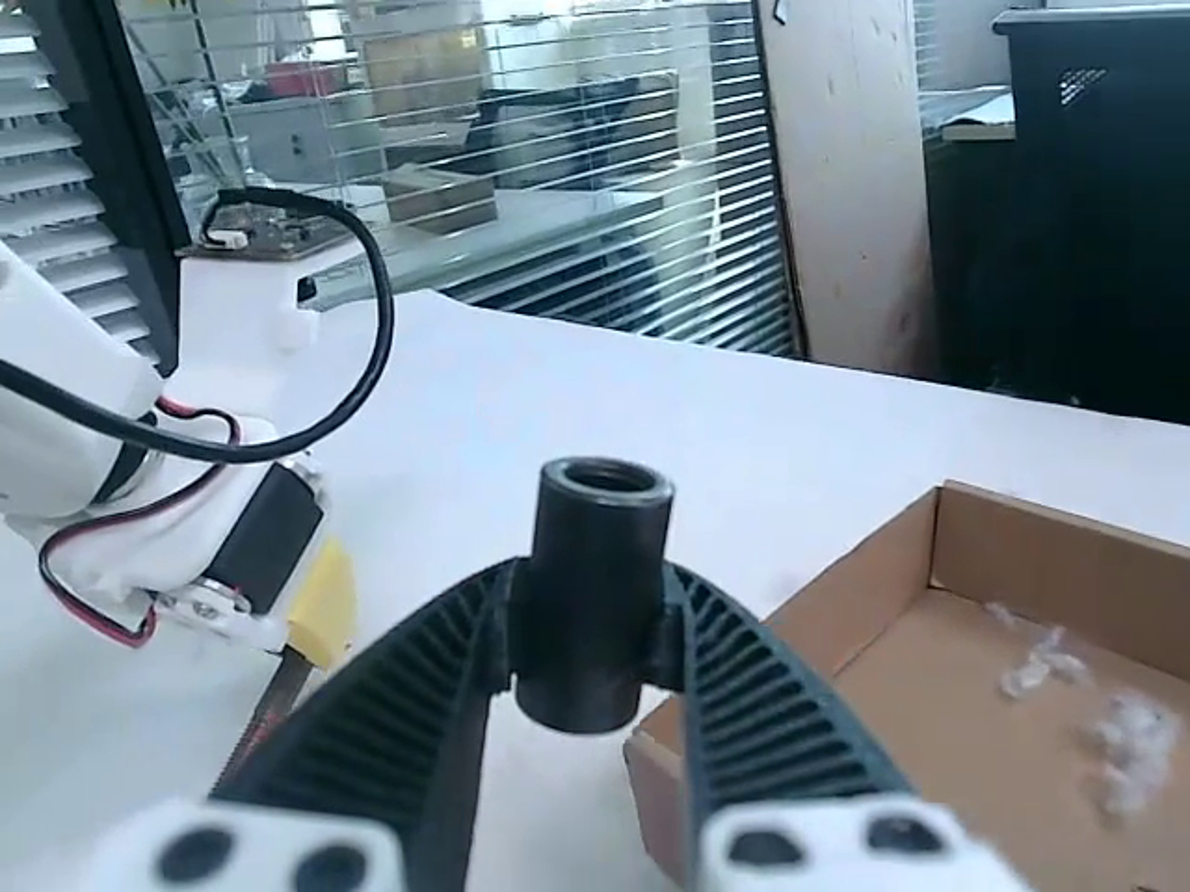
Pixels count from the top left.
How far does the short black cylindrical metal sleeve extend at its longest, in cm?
3.7

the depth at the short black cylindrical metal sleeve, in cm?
10.4

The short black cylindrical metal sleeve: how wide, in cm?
2.1

